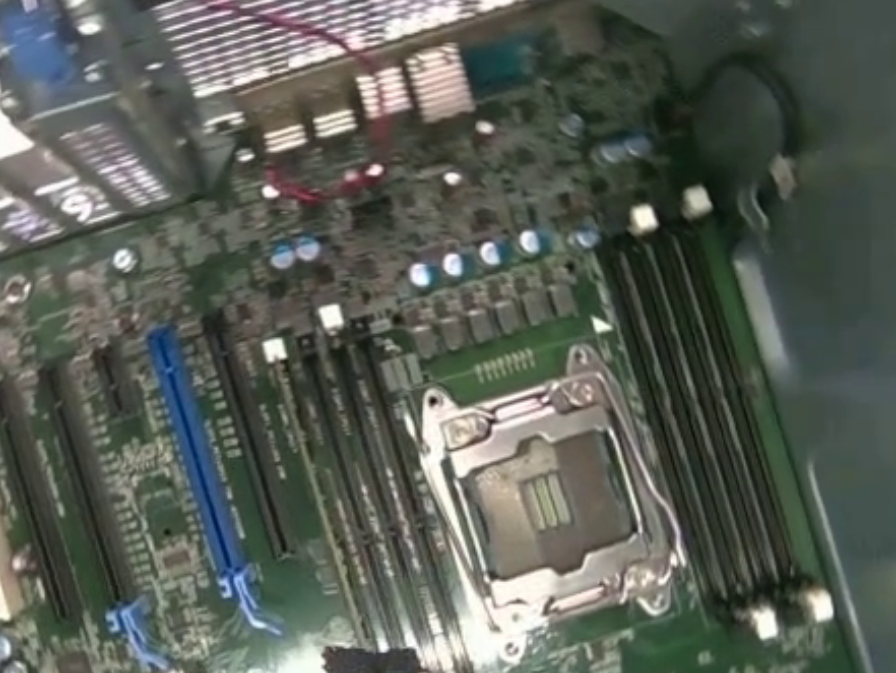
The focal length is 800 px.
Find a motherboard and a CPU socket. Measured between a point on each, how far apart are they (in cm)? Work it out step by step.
Motherboard: pixel (443, 411), depth: about 29.1 cm
CPU socket: pixel (561, 523), depth: about 28.9 cm
Offset in the image plane: about 5.9 cm
Depth offset = 29.1 - 28.9 = 0.2 cm
Total distance = sqrt(offset in the image plane^2 + depth offset^2) = sqrt(5.9^2 + 0.2^2) = 5.9 cm
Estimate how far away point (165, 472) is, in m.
0.292
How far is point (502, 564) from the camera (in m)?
0.289
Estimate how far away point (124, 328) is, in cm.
29.0
